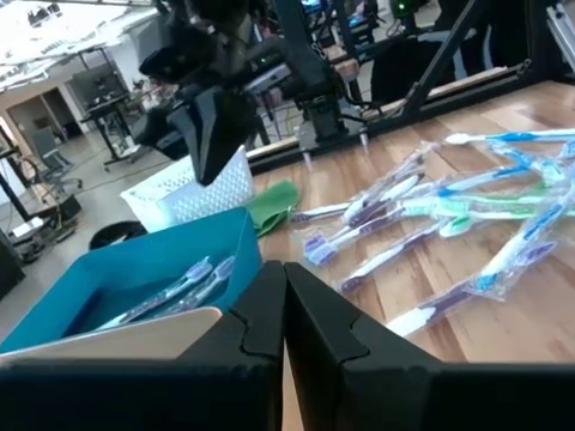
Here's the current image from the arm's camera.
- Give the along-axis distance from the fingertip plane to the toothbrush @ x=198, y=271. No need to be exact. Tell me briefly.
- Approx. 33 cm.
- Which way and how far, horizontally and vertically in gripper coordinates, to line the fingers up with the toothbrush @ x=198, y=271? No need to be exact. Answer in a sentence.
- It's 8 cm to the left and 17 cm down.
